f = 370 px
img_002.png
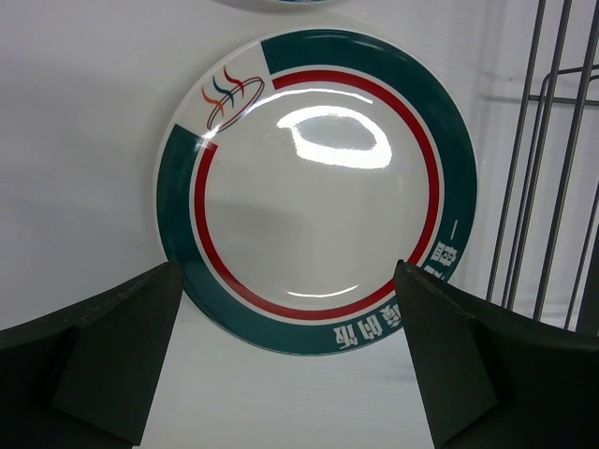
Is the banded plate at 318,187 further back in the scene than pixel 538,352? yes
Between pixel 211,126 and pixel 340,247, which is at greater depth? pixel 340,247
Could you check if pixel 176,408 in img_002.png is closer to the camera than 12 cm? no
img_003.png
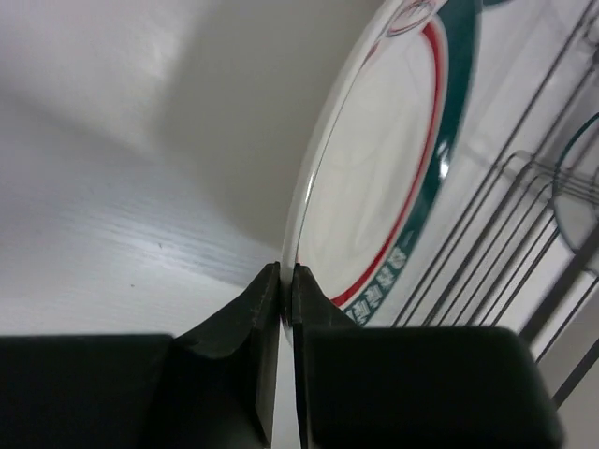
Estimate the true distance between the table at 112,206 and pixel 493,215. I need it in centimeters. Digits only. 32.6
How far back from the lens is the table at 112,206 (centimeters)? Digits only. 15.9
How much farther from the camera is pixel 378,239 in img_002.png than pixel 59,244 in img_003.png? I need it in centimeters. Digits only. 9.2
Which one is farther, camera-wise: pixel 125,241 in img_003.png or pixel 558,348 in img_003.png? pixel 558,348 in img_003.png
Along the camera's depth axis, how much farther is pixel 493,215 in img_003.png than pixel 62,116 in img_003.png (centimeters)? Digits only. 21.4
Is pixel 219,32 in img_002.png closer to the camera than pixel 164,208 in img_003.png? no
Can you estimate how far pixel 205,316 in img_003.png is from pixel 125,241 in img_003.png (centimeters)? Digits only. 7.1
